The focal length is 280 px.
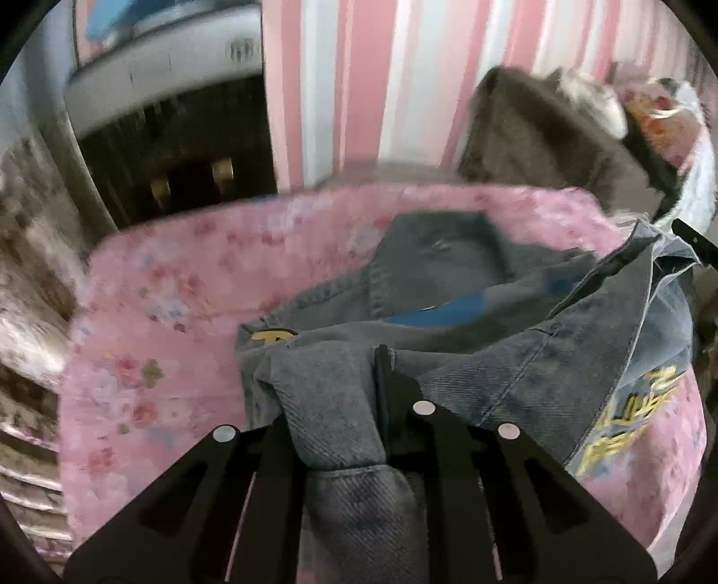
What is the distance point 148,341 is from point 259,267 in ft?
0.491

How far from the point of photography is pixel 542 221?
0.388m

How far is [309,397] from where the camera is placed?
0.275ft

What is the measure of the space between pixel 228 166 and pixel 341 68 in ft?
1.354

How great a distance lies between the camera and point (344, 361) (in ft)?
0.325

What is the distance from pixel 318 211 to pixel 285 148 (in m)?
0.505

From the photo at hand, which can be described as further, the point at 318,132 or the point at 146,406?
the point at 318,132

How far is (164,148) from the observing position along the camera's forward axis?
33.2 centimetres

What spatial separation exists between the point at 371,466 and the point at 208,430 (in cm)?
18.9

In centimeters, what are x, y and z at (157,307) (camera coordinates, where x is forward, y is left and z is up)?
(24.8, 22.3, -2.0)

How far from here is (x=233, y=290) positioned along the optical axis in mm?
270

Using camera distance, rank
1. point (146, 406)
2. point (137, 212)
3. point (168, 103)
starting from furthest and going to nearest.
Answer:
1. point (137, 212)
2. point (168, 103)
3. point (146, 406)

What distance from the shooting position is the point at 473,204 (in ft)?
1.284

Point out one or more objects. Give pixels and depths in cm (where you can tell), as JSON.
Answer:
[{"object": "pink floral bed", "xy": [171, 315], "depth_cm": 24.5}, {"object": "denim jacket", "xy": [471, 351]}]

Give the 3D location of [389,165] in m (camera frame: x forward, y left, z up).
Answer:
(0.854, -0.100, 0.411)

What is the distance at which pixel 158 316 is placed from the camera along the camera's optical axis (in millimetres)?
242

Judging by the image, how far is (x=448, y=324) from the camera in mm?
221

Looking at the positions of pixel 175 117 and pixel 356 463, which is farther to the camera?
pixel 175 117
